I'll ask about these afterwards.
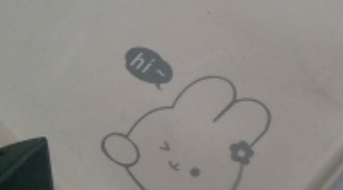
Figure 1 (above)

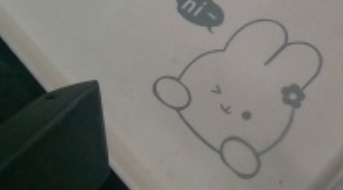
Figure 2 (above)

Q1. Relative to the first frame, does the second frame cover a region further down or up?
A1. Down

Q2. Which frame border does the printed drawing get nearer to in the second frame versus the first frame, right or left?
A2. Right

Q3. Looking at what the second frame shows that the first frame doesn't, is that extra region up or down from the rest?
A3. Down

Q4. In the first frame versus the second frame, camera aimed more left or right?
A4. Right

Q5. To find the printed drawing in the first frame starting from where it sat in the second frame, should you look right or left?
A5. Left

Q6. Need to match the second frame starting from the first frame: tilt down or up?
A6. Down

